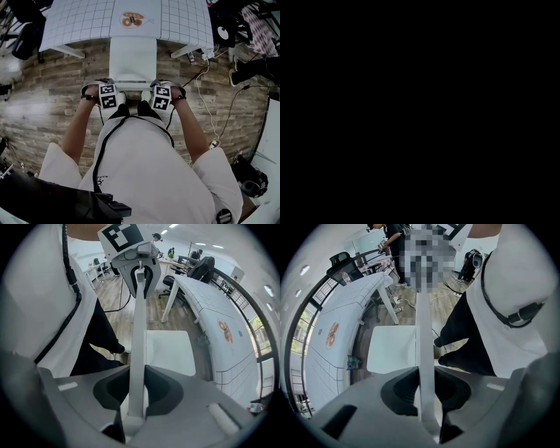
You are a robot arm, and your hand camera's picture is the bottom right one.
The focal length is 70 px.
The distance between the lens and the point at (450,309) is 1.23 m.
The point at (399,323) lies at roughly 1.06 m from the camera.
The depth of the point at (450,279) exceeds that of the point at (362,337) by 0.89 m.
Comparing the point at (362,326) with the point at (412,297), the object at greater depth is the point at (412,297).
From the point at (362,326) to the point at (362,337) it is 0.21 m.
